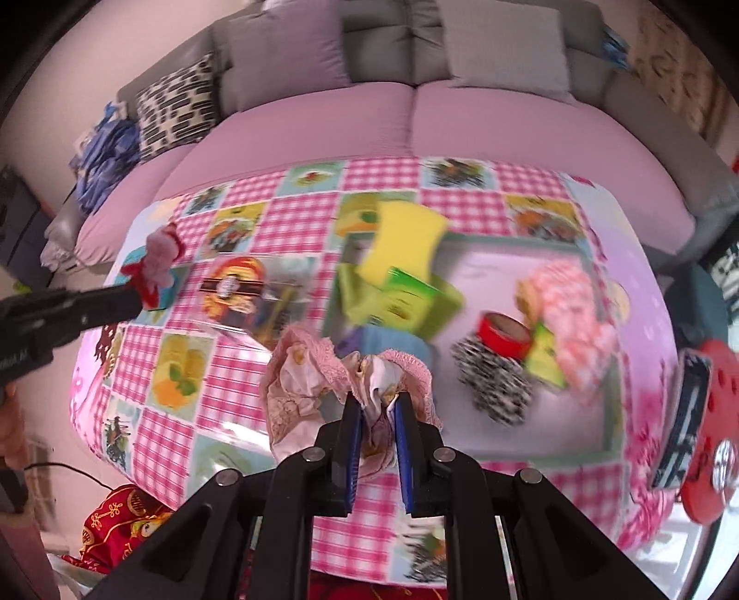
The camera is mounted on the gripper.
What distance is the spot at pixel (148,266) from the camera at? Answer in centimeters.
12.1 cm.
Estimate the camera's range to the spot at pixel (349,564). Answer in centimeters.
19.8 cm.
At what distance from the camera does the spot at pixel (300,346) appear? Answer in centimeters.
13.7 cm.
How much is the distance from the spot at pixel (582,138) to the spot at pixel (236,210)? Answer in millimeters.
775 mm.
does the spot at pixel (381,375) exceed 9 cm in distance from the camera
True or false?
True.
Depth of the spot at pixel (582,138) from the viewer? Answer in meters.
0.422 m.
